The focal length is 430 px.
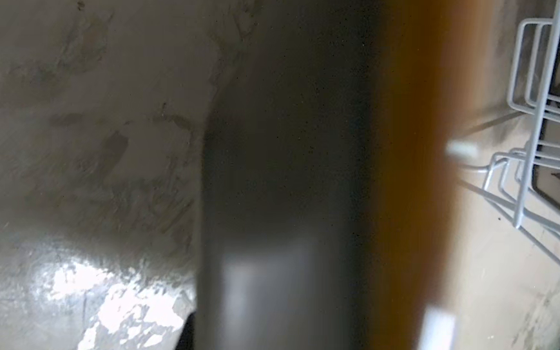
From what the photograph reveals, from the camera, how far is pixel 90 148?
15.3cm

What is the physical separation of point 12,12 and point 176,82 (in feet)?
0.20

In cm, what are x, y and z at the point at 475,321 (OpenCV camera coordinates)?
(18.5, 12.6, 46.3)

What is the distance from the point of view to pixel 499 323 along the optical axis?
1.674 feet

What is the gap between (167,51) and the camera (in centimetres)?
15.7

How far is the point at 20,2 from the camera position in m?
0.12

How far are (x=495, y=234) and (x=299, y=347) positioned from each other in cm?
37.7

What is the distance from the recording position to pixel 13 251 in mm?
151

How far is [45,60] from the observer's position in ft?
0.43

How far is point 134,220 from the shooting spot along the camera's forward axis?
0.578 ft

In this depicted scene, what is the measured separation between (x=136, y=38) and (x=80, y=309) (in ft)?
0.33

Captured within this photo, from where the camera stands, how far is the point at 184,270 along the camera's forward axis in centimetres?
20.3

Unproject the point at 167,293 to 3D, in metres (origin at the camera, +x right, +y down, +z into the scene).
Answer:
(-0.051, 0.048, 0.201)

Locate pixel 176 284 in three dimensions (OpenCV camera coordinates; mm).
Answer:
(-47, 44, 202)

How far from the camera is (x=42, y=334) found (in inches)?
6.71

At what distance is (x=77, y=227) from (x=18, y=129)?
0.04 m
